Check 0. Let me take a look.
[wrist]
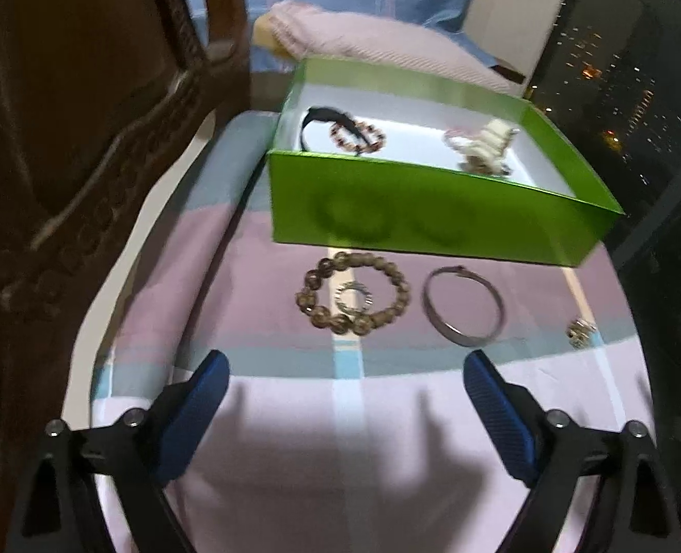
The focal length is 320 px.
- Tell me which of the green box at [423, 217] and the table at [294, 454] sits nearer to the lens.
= table
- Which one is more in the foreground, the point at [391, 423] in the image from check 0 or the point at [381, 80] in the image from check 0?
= point at [391, 423] in the image from check 0
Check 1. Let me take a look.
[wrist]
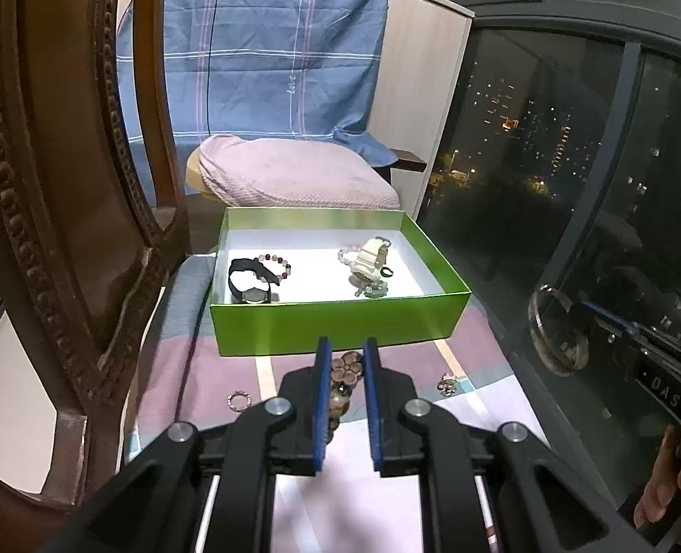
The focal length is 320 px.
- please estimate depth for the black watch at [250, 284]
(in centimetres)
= 40.3
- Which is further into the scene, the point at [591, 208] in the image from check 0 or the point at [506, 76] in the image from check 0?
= point at [506, 76] in the image from check 0
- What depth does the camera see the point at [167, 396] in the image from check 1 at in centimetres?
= 22.5
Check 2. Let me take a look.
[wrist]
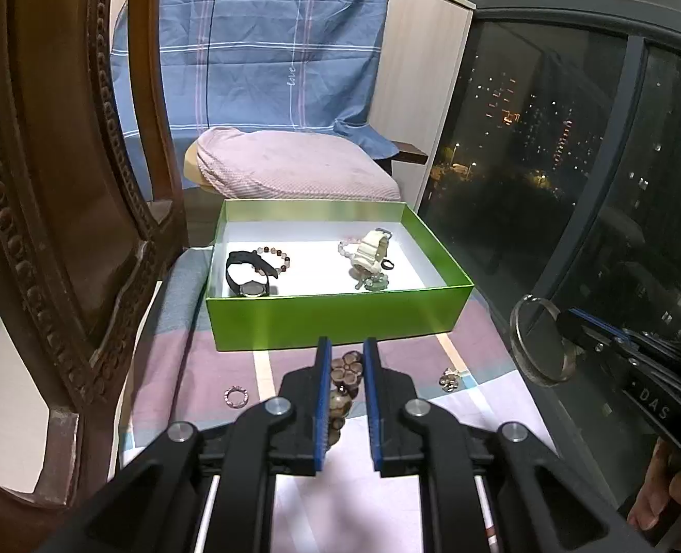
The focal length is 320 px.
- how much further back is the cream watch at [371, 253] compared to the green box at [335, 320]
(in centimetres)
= 8.9
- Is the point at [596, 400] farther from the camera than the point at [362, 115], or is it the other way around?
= point at [362, 115]
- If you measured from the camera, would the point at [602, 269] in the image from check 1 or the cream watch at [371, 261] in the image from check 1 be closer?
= cream watch at [371, 261] in the image from check 1
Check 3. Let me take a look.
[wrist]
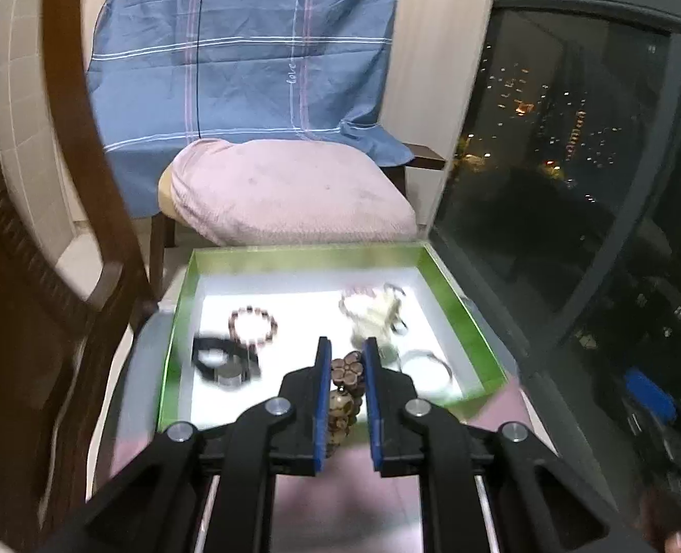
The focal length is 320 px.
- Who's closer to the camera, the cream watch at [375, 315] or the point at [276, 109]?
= cream watch at [375, 315]
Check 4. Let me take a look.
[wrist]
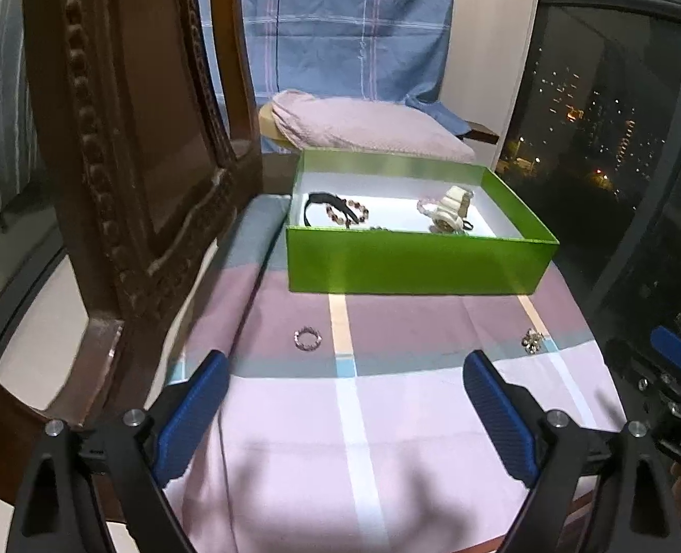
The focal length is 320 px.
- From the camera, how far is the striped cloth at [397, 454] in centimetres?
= 18.6
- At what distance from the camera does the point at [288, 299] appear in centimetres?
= 28.7
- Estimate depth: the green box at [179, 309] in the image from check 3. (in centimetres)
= 26.2
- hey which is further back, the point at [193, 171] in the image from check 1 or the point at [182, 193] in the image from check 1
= point at [193, 171] in the image from check 1
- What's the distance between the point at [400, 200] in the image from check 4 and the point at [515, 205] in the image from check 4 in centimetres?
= 16.5
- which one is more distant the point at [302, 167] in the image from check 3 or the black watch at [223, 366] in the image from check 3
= point at [302, 167] in the image from check 3
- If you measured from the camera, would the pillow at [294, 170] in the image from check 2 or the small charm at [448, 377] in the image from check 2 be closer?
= small charm
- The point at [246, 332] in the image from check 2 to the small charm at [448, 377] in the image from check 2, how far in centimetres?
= 21.2
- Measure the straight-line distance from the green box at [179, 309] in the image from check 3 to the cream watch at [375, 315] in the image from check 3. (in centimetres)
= 18.5
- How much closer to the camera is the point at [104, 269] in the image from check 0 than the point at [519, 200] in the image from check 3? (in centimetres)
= 75.9
